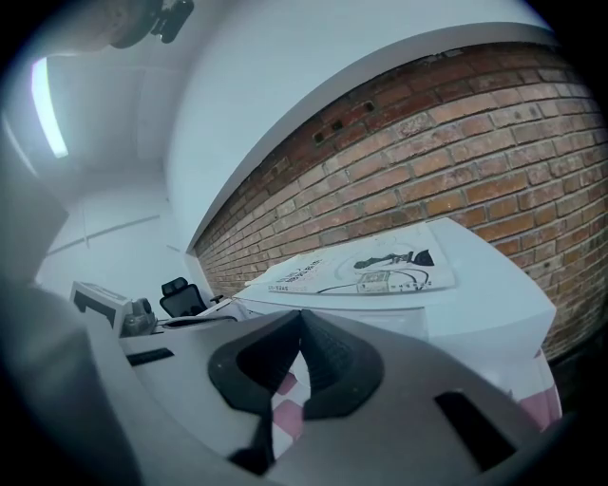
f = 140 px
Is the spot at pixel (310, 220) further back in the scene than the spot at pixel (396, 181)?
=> yes
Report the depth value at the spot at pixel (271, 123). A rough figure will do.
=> Measured from the camera, the spot at pixel (271, 123) is 37 centimetres away.
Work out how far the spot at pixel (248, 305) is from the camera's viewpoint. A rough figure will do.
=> In camera coordinates, the spot at pixel (248, 305) has a depth of 27 centimetres.
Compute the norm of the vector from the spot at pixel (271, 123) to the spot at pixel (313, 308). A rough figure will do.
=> The real-world distance between the spot at pixel (271, 123) and the spot at pixel (313, 308) is approximately 51 centimetres.
